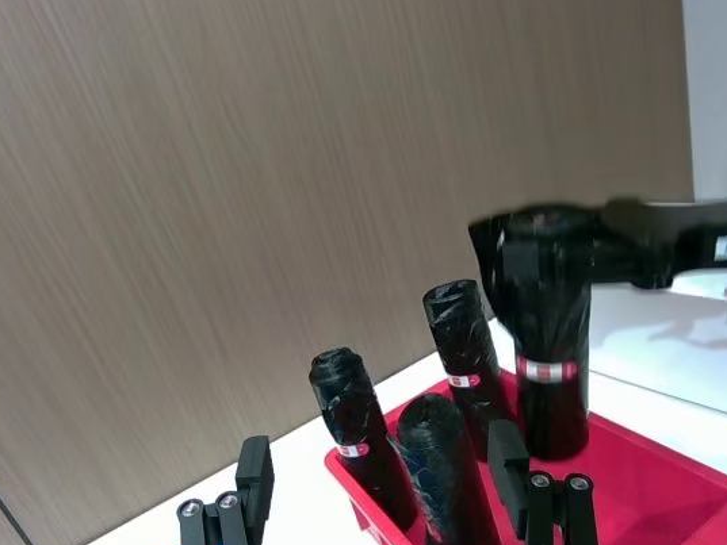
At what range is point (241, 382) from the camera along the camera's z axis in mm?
579

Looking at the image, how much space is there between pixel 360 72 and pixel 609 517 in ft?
1.547

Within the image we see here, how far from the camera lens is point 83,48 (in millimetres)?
454

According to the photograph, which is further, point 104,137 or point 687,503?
point 104,137

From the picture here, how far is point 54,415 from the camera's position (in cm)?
49.9

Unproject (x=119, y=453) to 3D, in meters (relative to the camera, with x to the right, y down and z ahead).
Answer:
(-0.246, 0.183, 0.533)

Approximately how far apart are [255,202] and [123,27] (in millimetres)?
195

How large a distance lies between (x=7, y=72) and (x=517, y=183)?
1.852 ft

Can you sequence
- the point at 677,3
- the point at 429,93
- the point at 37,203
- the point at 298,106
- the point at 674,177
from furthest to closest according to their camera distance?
1. the point at 674,177
2. the point at 677,3
3. the point at 429,93
4. the point at 298,106
5. the point at 37,203

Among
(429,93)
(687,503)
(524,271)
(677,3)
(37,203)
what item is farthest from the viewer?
(677,3)

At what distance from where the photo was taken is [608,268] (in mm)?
269

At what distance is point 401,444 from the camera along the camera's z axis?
0.289 metres

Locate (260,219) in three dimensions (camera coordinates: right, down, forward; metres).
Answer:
(-0.107, -0.055, 0.554)

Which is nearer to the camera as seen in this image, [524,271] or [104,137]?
[524,271]

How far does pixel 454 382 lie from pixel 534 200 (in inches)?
14.12

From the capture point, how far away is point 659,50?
76.8cm

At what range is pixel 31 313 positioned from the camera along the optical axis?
0.475 metres

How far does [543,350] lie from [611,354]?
0.248 meters

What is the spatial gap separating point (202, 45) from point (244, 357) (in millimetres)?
317

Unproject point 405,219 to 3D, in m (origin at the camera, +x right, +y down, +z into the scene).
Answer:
(0.049, -0.062, 0.632)

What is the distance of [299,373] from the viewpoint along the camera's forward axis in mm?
609

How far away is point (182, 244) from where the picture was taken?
52.3 centimetres
